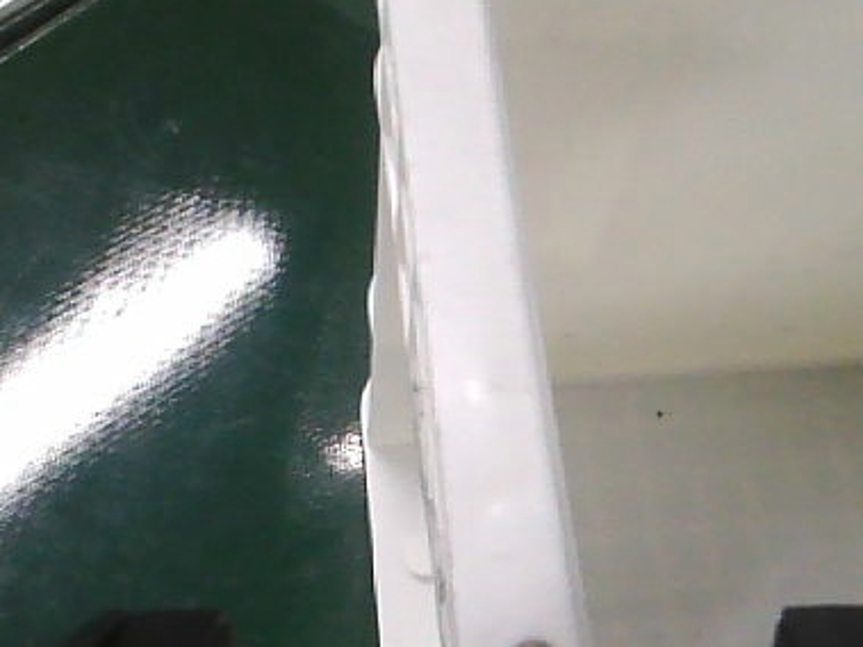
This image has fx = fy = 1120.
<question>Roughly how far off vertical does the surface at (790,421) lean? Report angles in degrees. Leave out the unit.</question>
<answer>90</answer>
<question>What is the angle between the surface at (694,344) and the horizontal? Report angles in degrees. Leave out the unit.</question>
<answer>89</answer>
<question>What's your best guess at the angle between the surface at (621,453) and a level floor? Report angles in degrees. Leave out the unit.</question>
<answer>3</answer>
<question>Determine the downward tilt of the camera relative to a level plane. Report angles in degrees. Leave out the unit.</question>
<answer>62</answer>
